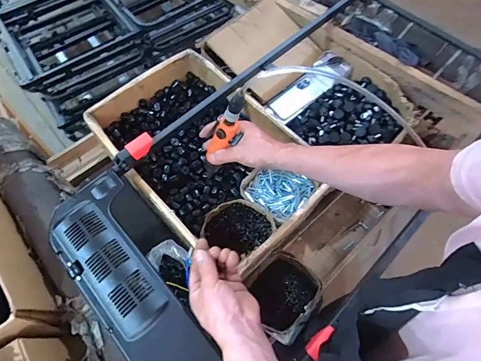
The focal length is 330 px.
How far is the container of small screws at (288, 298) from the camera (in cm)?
72.3
